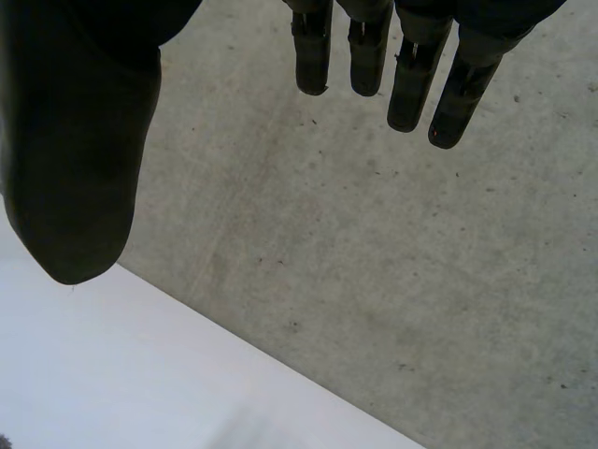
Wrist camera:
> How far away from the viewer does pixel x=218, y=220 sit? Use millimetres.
709mm
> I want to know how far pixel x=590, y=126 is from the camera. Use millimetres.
568mm
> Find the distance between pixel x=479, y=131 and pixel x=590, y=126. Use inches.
6.3in
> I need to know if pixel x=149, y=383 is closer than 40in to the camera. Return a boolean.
true
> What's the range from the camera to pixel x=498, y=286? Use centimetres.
60.4cm
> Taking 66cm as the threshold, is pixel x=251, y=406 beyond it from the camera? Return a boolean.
false
